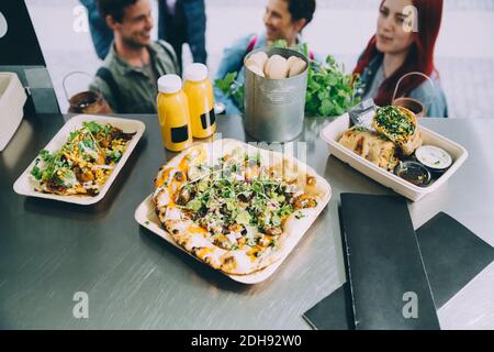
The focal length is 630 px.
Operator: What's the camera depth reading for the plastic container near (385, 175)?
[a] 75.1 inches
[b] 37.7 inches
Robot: b
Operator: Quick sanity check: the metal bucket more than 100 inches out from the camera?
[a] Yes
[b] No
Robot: b
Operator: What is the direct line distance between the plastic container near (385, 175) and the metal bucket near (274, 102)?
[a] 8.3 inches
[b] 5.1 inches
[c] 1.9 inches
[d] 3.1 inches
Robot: a
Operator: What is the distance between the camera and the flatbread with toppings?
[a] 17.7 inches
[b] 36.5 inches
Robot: b
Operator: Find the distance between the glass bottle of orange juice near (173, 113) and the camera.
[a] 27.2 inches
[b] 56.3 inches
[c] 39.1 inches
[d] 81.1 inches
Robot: c
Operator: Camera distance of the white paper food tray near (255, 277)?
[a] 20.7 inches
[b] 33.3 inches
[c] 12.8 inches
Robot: b
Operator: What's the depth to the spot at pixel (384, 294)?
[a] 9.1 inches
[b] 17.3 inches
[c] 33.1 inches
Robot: c
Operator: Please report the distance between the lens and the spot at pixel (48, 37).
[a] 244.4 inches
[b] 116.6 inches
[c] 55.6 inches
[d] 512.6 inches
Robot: c
